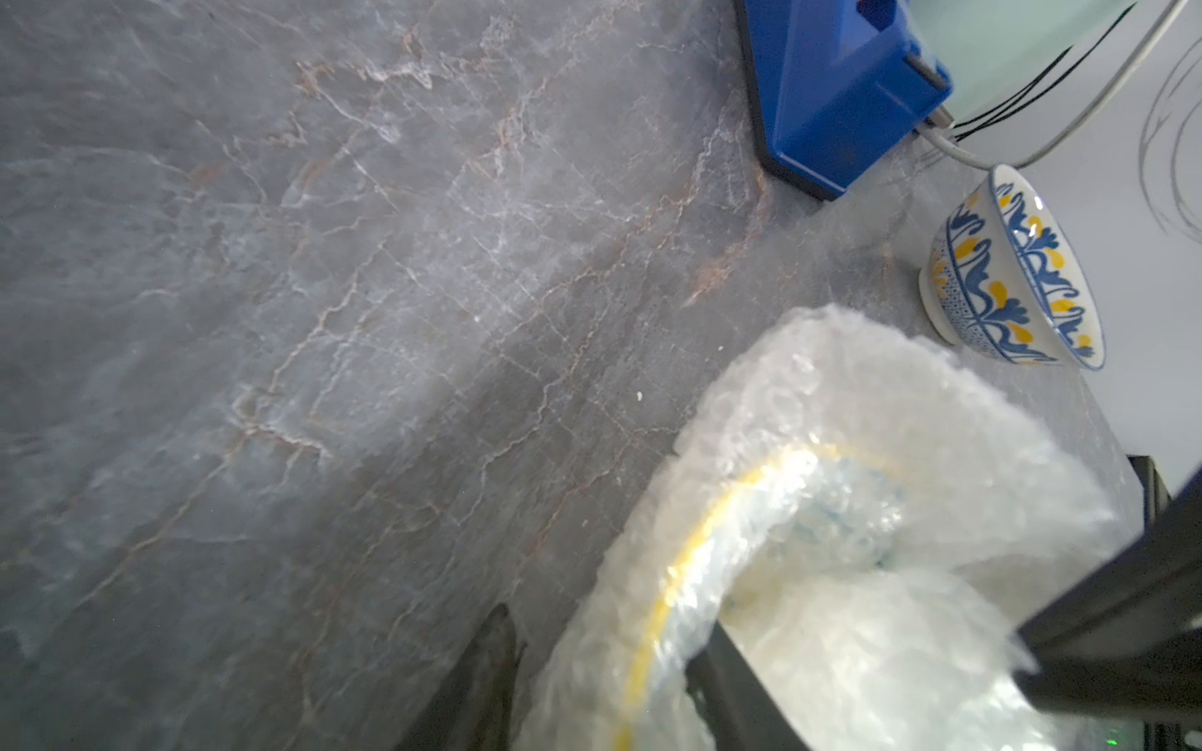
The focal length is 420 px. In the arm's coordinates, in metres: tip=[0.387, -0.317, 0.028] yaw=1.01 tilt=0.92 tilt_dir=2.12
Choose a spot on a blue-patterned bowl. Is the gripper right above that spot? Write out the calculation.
Blue-patterned bowl: pixel (1008, 301)
Going straight down, the gripper lands at: (561, 604)
Offset right in the image ~ 0.229 m
Offset up in the image ~ 0.121 m
Image right, in the arm's axes = (cos(yaw), sin(yaw)) = (cos(1.01), sin(1.01)) = (0.532, 0.847)
Image up, in the arm's axes = (-sin(yaw), cos(yaw)) = (-0.847, 0.532)
Move = offset right * image right + offset up * image up = 0.229 * (0.532, 0.847) + 0.121 * (-0.847, 0.532) = (0.019, 0.258) m
Target = tip + move = (0.387, -0.317) + (0.019, 0.258) = (0.406, -0.059) m
Length of the move = sqrt(0.019**2 + 0.258**2) = 0.259 m
Lined up (within 0.02 m)? 0.259 >= 0.02, so no
